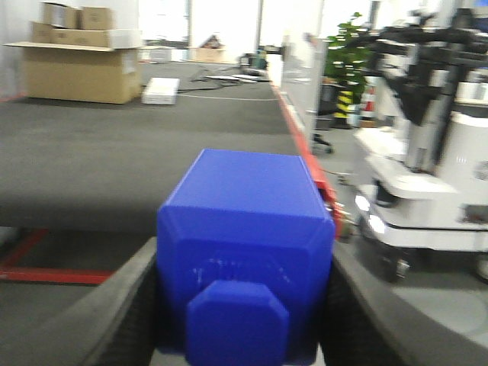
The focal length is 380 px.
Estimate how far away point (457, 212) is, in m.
1.769
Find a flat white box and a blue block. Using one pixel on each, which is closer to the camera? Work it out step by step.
Flat white box: at (161, 91), depth ≈ 186.3 cm
Blue block: at (244, 207), depth ≈ 9.7 cm
Compare the depths: 9.7 < 186.3
Answer: blue block
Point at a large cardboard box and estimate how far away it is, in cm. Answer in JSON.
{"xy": [77, 72], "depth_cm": 167.4}
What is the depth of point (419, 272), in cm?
200.9
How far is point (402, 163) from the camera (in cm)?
202.2
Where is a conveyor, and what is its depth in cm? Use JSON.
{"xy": [115, 168], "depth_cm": 97.7}
